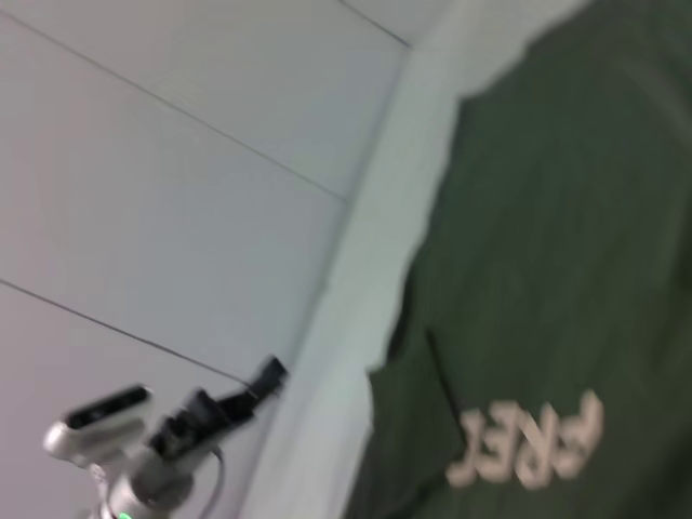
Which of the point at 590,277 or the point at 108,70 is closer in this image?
the point at 590,277

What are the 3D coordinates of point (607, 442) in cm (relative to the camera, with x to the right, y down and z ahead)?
(14.1, 10.0, 36.6)

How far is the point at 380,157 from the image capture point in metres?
1.179

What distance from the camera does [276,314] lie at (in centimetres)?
111.0

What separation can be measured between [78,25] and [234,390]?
25.54 inches

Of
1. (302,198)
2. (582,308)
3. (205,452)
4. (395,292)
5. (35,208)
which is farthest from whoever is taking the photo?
(302,198)

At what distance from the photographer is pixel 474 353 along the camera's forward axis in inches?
21.63

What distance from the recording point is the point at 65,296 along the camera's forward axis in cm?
97.5

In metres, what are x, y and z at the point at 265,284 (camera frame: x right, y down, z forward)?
(-0.148, 0.038, 1.115)

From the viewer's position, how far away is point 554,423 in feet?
1.374

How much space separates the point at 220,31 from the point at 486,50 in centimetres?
52.0

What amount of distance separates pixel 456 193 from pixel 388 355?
0.672ft

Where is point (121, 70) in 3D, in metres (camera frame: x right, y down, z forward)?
(-0.383, -0.318, 1.098)

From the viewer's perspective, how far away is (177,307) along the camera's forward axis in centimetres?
104.3

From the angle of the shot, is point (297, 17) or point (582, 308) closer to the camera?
point (582, 308)

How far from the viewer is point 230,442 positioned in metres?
1.024

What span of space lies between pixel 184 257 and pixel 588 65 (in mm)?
691

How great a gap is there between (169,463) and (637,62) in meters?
0.523

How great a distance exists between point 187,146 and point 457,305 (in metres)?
0.670

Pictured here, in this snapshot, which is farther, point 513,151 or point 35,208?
point 35,208

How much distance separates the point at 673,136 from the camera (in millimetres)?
451

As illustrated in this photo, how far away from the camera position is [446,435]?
52.5 centimetres

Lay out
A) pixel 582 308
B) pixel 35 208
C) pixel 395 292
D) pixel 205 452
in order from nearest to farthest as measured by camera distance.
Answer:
1. pixel 582 308
2. pixel 205 452
3. pixel 395 292
4. pixel 35 208
